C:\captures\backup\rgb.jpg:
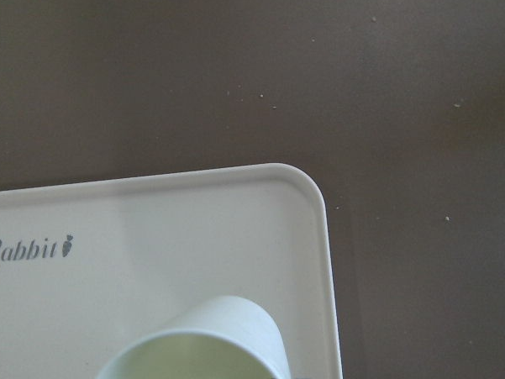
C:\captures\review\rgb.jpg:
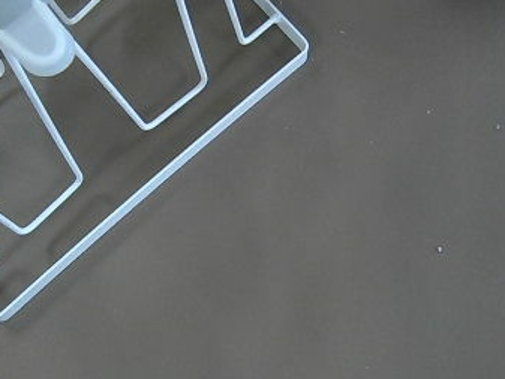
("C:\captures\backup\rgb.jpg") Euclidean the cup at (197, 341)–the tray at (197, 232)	0.089 m
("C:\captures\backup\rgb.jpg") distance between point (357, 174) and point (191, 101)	0.133 m
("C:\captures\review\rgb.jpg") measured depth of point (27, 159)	0.395 m
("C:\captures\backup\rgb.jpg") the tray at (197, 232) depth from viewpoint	0.283 m
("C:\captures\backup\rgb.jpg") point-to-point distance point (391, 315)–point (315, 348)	0.056 m
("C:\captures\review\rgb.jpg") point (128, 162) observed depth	0.394 m
